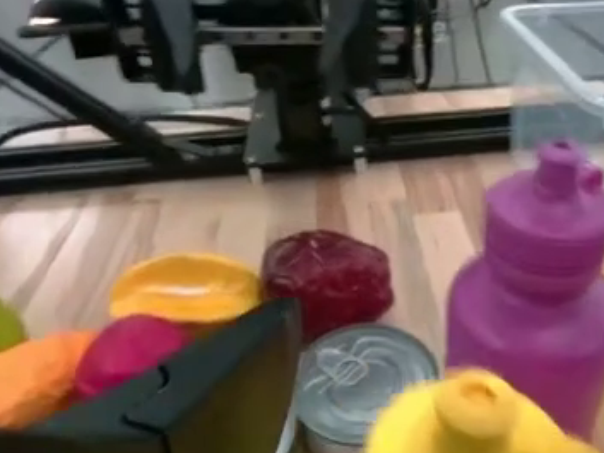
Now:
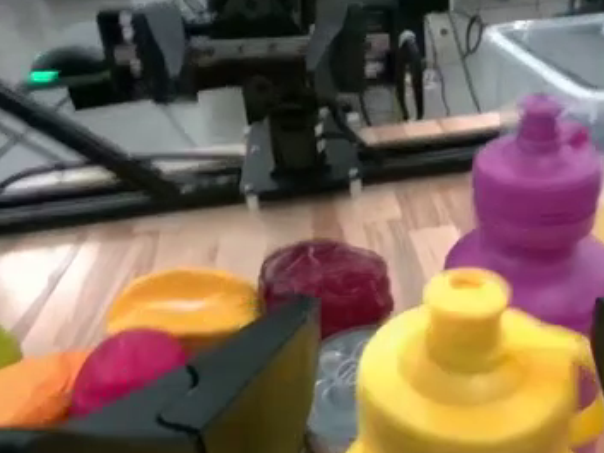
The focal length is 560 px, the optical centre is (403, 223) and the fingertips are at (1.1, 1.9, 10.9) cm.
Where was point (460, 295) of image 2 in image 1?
[469, 407]
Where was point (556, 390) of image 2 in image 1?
out of view
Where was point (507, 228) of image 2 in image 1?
[515, 272]
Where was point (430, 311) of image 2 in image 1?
[437, 412]
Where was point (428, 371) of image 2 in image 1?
out of view
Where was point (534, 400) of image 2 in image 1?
out of view
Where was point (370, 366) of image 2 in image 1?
out of view
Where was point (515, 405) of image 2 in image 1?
out of view
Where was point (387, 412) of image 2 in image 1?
out of view
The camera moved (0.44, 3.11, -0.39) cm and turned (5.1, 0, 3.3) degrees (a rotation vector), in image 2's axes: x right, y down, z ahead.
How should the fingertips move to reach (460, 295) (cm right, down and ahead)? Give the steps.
Match in image 1: (469, 407)
Lens distortion: small
Corrected for the turn = (469, 407) rotated by (-5.1, 0, -3.3) degrees = (484, 460)
Shift in y = 460 - 295 = 165 px
Pixels from centre = 460 - 223 = 237 px
Depth = (focal length * move down - pixels from centre * move ahead) / shift = (560 * 3.11 - 237 * (-0.39)) / 165 = (1741.6 - (-92.43)) / 165 = 1834.03 / 165 = 11.1 cm
Right of the camera = (x - centre x) * depth / focal length = (460 - 403) * 11.1 / 560 = 1.1 cm
Down from the camera = (y - centre y) * depth / focal length = (295 - 223) * 11.1 / 560 = 1.4 cm
Offset = (right, down, depth) - fingertips = (1.1, 1.4, 11.1) - (1.1, 1.9, 10.9) = (0.0, -0.5, 0.2) cm
Would the fingertips close on that exact spot? yes
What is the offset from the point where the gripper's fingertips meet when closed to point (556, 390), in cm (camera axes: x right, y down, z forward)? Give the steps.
Match in image 1: out of view, so can't triangulate
Depth by eye ~ 11.1 cm
Right of the camera = (x - centre x) * depth / focal length = (556 - 403) * 11.1 / 560 = 3.0 cm
Down from the camera = (y - centre y) * depth / focal length = (390 - 223) * 11.1 / 560 = 3.3 cm
Offset = (right, down, depth) - fingertips = (3.0, 3.3, 11.1) - (1.1, 1.9, 10.9) = (1.9, 1.4, 0.2) cm
Would the fingertips close on that exact spot? maybe
